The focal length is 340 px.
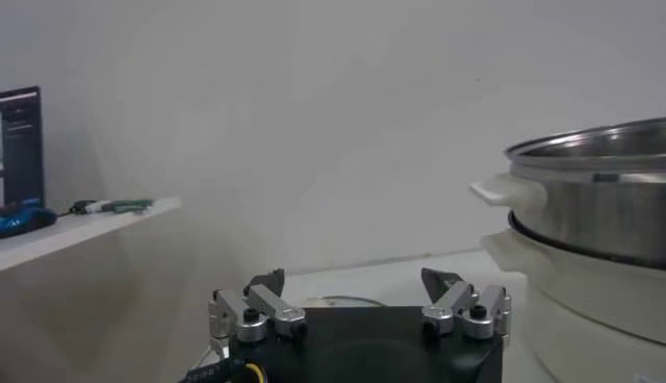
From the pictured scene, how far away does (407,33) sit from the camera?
61.8 cm

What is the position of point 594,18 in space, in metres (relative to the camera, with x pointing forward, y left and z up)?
(0.580, -0.443, 0.302)

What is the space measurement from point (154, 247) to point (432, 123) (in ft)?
2.099

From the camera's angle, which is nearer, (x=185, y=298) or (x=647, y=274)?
(x=647, y=274)

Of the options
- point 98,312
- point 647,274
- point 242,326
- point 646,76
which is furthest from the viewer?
point 98,312

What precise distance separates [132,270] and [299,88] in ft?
1.792

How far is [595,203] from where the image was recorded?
234 millimetres

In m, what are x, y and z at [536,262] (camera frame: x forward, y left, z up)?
(0.284, -0.167, -0.057)

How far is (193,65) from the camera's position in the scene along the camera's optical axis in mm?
672

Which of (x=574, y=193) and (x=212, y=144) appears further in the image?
(x=212, y=144)

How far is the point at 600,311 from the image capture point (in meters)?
0.249

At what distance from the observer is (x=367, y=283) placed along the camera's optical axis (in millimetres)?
603

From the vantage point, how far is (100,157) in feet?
2.385

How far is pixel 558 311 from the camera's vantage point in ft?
0.944

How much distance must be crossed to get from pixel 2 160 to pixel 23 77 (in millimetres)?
216

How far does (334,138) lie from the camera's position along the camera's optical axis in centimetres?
66.5

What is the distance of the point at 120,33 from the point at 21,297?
25.99 inches
